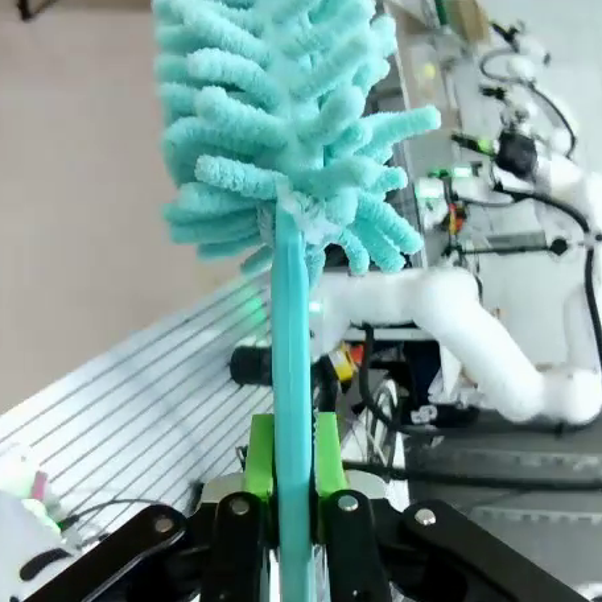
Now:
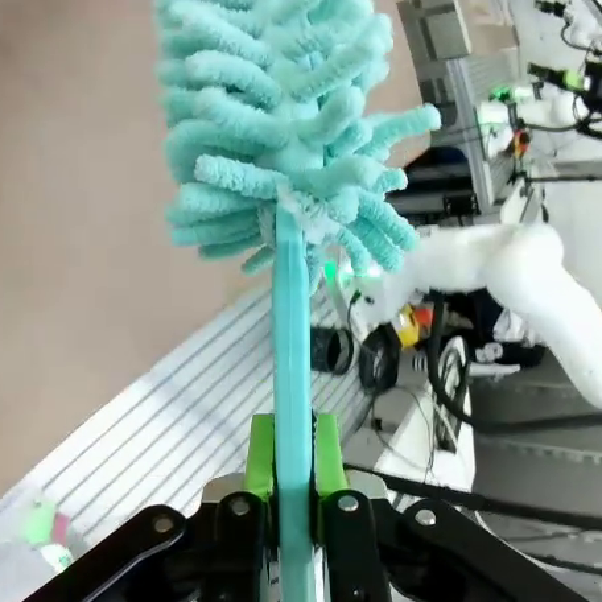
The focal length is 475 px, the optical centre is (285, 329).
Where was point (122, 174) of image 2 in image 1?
[133, 185]
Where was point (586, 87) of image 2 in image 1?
[496, 150]
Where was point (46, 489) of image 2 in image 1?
[33, 447]
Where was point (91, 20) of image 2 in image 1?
[122, 70]
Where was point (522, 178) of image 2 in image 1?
[456, 252]
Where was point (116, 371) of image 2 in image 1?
[115, 331]
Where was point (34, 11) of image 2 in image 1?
[85, 55]
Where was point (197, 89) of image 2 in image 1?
moved
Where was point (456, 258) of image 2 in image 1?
[384, 295]
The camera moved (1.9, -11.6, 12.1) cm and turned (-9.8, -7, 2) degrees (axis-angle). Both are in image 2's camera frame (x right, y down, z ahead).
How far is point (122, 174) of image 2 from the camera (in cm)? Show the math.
Match in image 1: (133, 185)
Lens distortion: too large to triangulate
Depth ≈ 37.7 cm
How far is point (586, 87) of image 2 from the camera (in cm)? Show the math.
Match in image 1: (496, 150)
Lens distortion: too large to triangulate
Depth ≈ 55.5 cm
